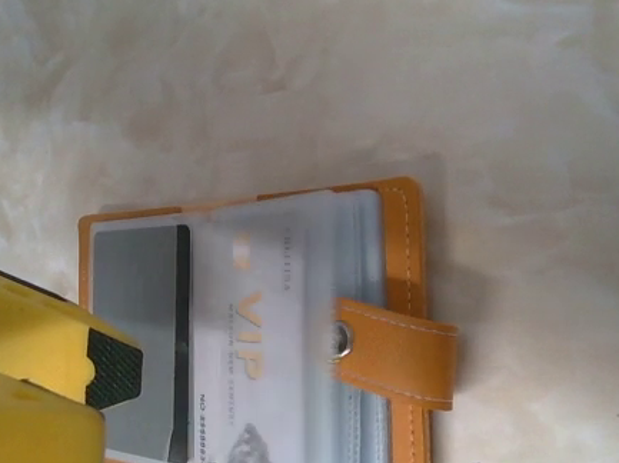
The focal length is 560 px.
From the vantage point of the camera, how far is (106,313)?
0.226 m

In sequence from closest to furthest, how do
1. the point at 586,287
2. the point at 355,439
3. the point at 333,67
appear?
the point at 586,287 < the point at 355,439 < the point at 333,67

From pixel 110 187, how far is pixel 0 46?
0.415 feet

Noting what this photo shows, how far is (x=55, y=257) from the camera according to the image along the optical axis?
26.6 centimetres

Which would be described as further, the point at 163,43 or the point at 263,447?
the point at 163,43

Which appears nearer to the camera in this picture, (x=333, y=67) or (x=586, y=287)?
(x=586, y=287)

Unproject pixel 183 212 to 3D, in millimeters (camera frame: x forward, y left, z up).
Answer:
(212, 46, 7)

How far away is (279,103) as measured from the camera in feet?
0.635

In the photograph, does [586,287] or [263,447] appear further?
[263,447]

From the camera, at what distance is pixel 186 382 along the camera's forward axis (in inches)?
7.61

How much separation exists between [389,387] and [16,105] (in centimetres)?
25.1

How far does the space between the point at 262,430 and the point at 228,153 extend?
9.7 cm

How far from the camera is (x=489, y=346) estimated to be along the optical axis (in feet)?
0.472

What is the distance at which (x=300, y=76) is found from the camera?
0.620 feet

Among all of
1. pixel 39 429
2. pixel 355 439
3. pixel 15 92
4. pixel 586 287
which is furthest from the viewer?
pixel 15 92

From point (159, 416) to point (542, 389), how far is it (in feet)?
0.434

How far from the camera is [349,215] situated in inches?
6.22

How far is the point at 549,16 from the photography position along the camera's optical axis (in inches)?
5.65

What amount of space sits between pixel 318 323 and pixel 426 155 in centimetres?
5.7

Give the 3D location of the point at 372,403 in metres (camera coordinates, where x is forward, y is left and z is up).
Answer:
(0.151, -0.017, -0.047)

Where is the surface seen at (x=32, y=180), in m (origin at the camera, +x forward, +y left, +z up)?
(0.282, 0.134, 0.024)

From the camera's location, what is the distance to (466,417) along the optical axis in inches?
5.73

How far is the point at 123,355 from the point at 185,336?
0.040 m
